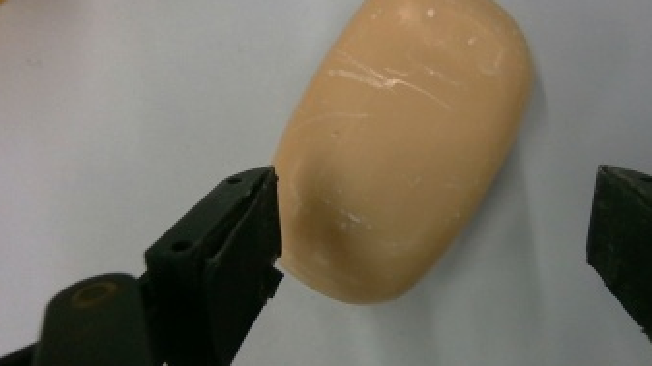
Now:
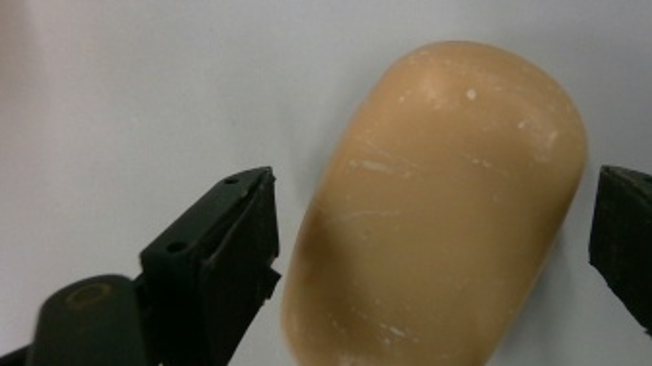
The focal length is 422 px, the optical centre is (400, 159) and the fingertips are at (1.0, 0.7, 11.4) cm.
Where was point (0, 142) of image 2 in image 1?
[46, 55]
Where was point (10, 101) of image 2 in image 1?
[59, 22]
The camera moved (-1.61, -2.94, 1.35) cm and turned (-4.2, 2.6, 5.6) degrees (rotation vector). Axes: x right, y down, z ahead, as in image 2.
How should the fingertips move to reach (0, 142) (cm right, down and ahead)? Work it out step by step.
In image 1: (46, 55)
Lens distortion: small
Corrected for the turn = (46, 55) rotated by (4.2, -2.6, -5.6) degrees = (-6, 55)
Disparity in y = 55 − 142 = -87 px
Pixels from centre = 55 − 159 = -104 px
Depth = (focal length × move down − pixels from centre × move ahead) ÷ disparity = (422 × (-2.94) − (-104) × 1.35) ÷ (-87) = (-1240.68 − (-140.4)) ÷ (-87) = -1100.28 ÷ (-87) = 12.6 cm
Right of the camera ≈ -12.1 cm
Down from the camera ≈ -0.5 cm
From the fingertips = (right, down, depth) − fingertips = (-12.1, -0.5, 12.6) − (1.0, 0.7, 11.4) = (-13.1, -1.2, 1.2) cm
Between the fingers? no
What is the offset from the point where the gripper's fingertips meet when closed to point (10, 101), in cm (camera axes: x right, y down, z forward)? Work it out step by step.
In image 1: (59, 22)
Lens distortion: small
Corrected for the turn = (59, 22) rotated by (4.2, -2.6, -5.6) degrees = (3, 18)
Disparity in y = 18 − 101 = -83 px
Pixels from centre = 18 − 159 = -141 px
Depth = (focal length × move down − pixels from centre × move ahead) ÷ disparity = (422 × (-2.94) − (-141) × 1.35) ÷ (-83) = (-1240.68 − (-190.35)) ÷ (-83) = -1050.33 ÷ (-83) = 12.7 cm
Right of the camera ≈ -11.9 cm
Down from the camera ≈ -1.8 cm
From the fingertips = (right, down, depth) − fingertips = (-11.9, -1.8, 12.7) − (1.0, 0.7, 11.4) = (-12.9, -2.5, 1.3) cm
Between the fingers? no
